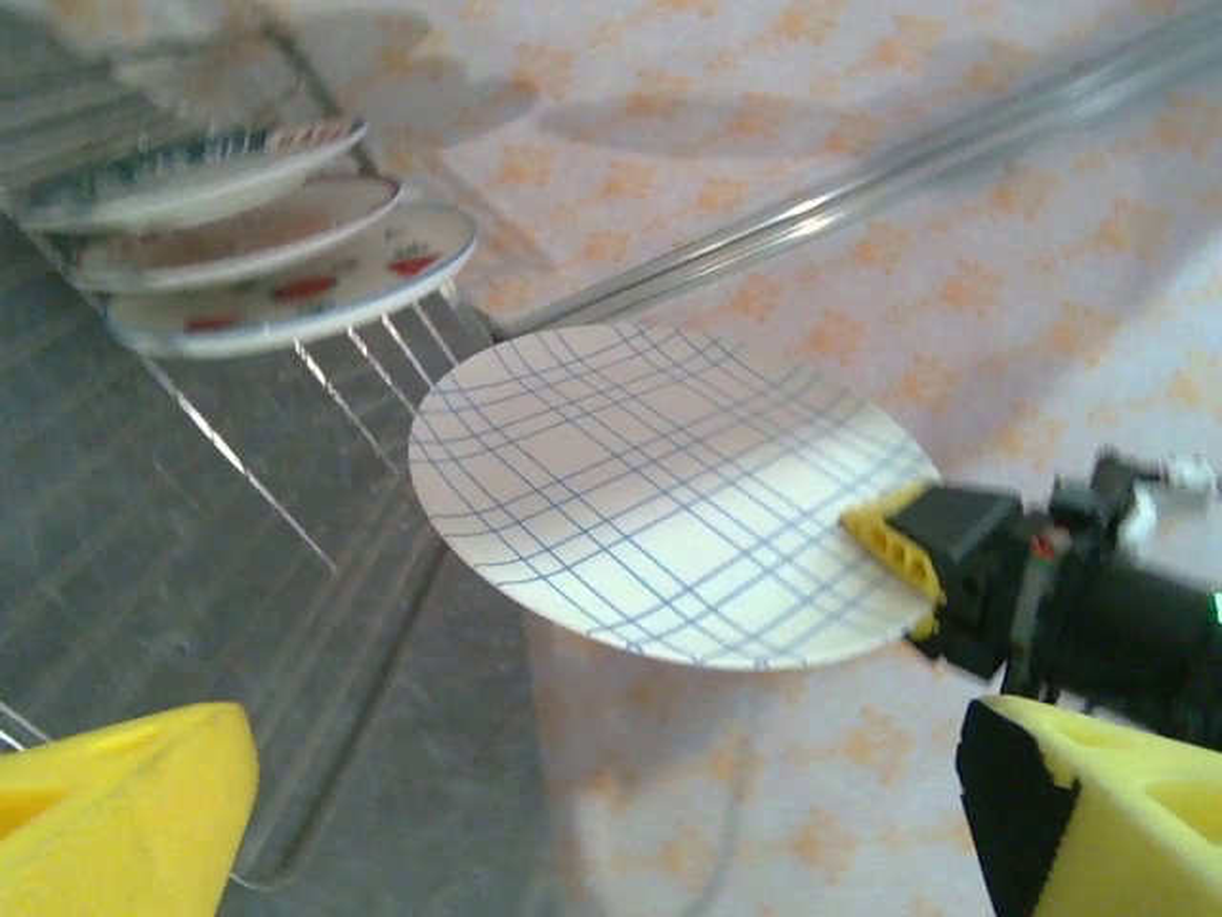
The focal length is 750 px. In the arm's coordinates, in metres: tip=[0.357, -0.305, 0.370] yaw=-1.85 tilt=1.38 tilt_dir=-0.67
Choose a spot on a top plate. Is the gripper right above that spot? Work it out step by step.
Top plate: pixel (646, 482)
Spot straight below the gripper: left of the image
Error right in the image ≈ 0.165 m
Error up in the image ≈ 0.177 m
Image right, in the arm's axes = (cos(yaw), sin(yaw)) = (cos(-1.85), sin(-1.85)) = (-0.276, -0.961)
Image up, in the arm's axes = (-sin(yaw), cos(yaw)) = (0.961, -0.276)
Move = error right × image right + error up × image up = 0.165 × (-0.276, -0.961) + 0.177 × (0.961, -0.276) = (0.125, -0.207) m
Goal = tip + move = (0.357, -0.305) + (0.125, -0.207) = (0.482, -0.512) m
Length of the move = √(0.125² + (-0.207)²) = 0.242 m
Lined up (within 0.02 m)? 0.242 ≥ 0.02, so no
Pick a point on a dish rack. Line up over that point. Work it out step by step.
Dish rack: pixel (226, 533)
Spot straight below the gripper: left of the image
Error right in the image ≈ 0.147 m
Error up in the image ≈ 0.223 m
Image right, in the arm's axes = (cos(yaw), sin(yaw)) = (cos(-1.85), sin(-1.85)) = (-0.276, -0.961)
Image up, in the arm's axes = (-sin(yaw), cos(yaw)) = (0.961, -0.276)
Move = error right × image right + error up × image up = 0.147 × (-0.276, -0.961) + 0.223 × (0.961, -0.276) = (0.174, -0.203) m
Goal = tip + move = (0.357, -0.305) + (0.174, -0.203) = (0.531, -0.508) m
Length of the move = √(0.174² + (-0.203)²) = 0.267 m
Lined up before moving (within 0.02 m)? 0.267 ≥ 0.02, so no
